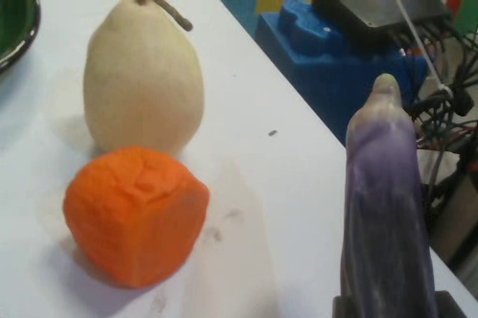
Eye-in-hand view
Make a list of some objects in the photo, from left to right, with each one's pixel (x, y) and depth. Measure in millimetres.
1. orange clay object: [137, 214], 258 mm
2. pale yellow pear: [143, 86], 298 mm
3. blue plastic box: [316, 58], 983 mm

